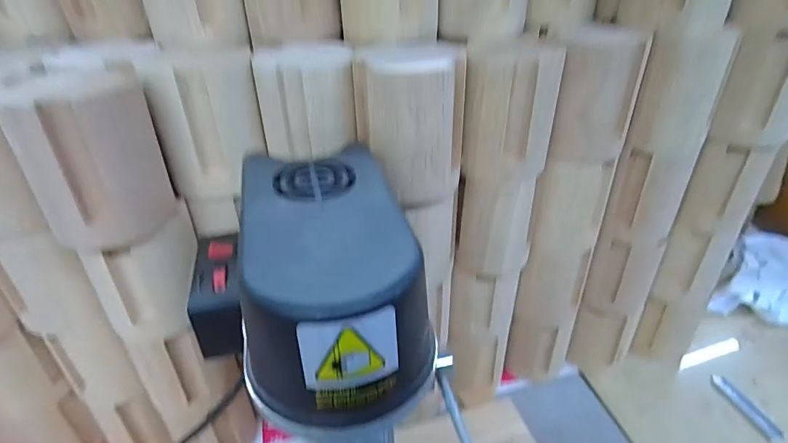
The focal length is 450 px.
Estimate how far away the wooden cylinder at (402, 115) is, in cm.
34.2
